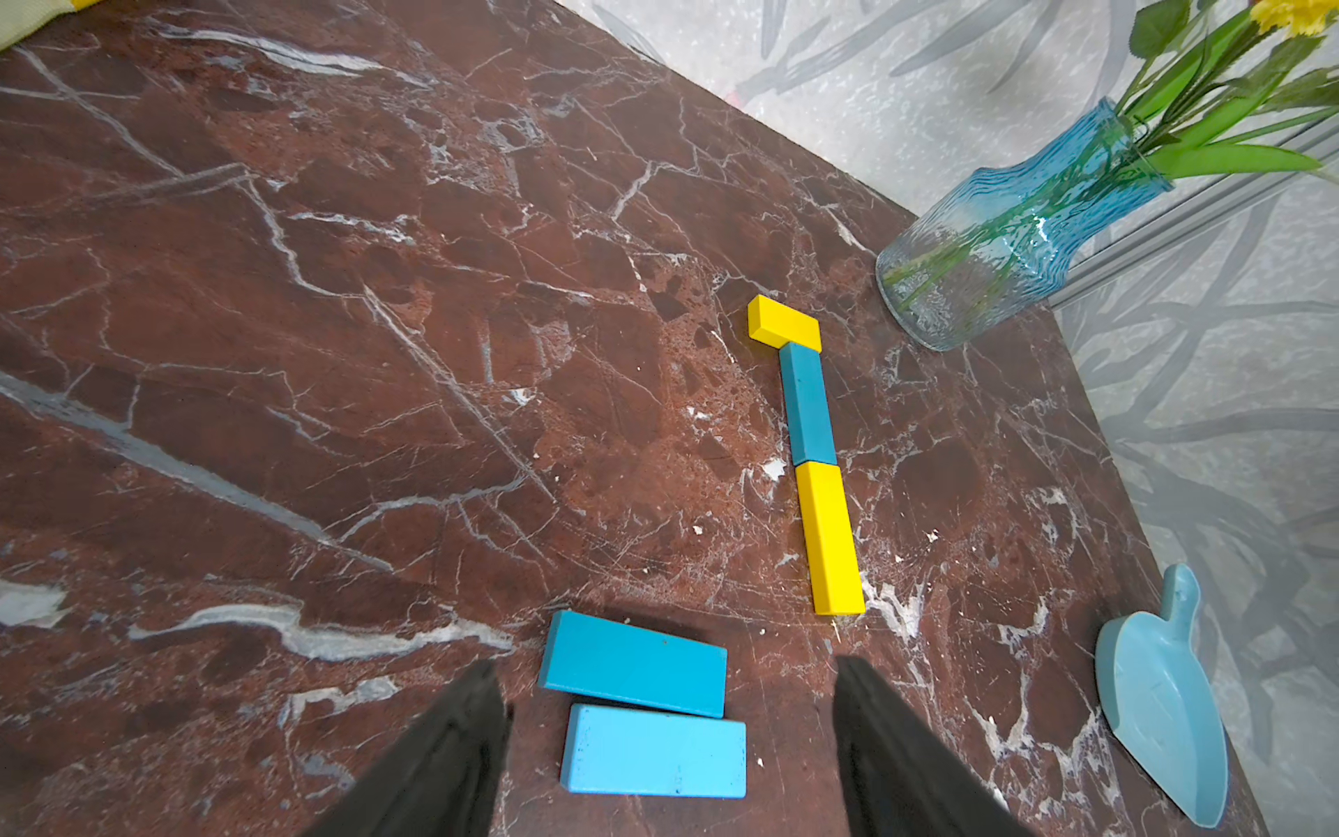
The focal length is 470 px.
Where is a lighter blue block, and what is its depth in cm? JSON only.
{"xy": [802, 367], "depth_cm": 35.4}
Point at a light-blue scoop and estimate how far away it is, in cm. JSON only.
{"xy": [1155, 692], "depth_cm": 43.1}
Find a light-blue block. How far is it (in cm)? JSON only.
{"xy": [611, 660], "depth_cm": 21.3}
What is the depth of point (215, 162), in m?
0.227
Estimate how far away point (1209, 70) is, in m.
0.301
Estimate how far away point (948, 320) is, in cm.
46.0
